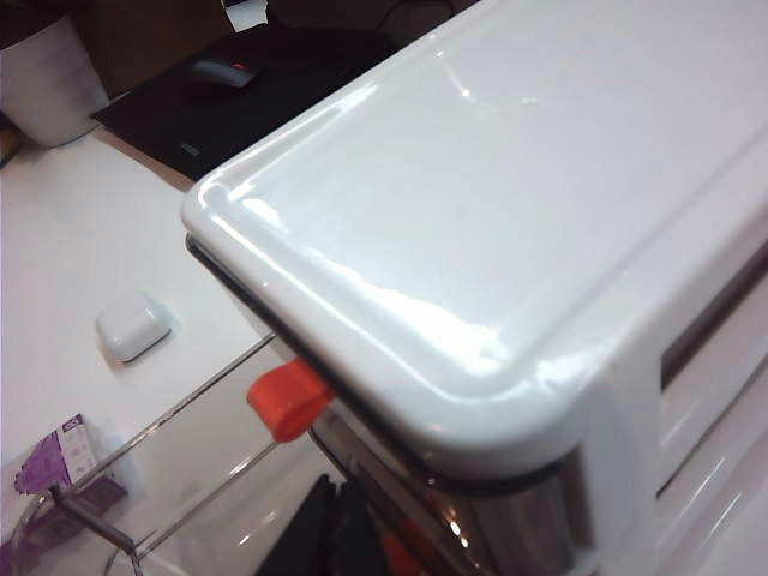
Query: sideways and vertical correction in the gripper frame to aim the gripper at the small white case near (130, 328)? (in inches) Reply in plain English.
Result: It's 6.8 inches to the left and 5.4 inches down in the gripper's frame.
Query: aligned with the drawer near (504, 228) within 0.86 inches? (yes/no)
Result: No
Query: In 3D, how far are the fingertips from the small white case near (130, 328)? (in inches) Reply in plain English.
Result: About 12.7 inches straight-line.
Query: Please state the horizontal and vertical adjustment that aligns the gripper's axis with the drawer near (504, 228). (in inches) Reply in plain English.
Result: The in-plane displacement from the gripper axis to the drawer near (504, 228) amounts to 1.2 inches to the right and 1.3 inches up.
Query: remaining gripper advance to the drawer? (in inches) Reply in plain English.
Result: 1.5 inches more.
